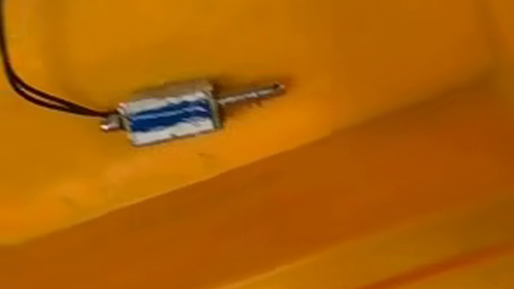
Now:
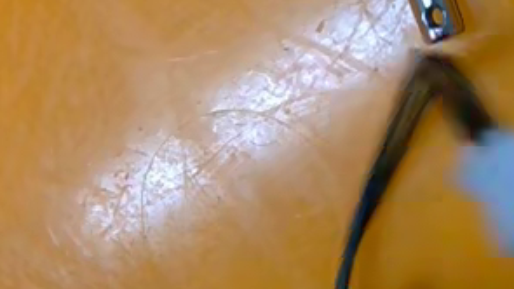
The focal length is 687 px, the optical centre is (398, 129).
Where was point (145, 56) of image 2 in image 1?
out of view
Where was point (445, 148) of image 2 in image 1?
out of view
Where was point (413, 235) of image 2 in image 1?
out of view
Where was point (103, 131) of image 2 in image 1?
out of view
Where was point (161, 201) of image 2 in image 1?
out of view
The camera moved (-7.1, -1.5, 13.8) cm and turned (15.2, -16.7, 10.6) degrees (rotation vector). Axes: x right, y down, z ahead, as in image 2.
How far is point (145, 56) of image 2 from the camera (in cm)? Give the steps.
Same point in image 1: out of view, so can't triangulate
Depth by eye ≈ 10.1 cm
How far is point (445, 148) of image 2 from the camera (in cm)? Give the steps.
Same point in image 1: out of view, so can't triangulate
Depth by eye ≈ 9.7 cm
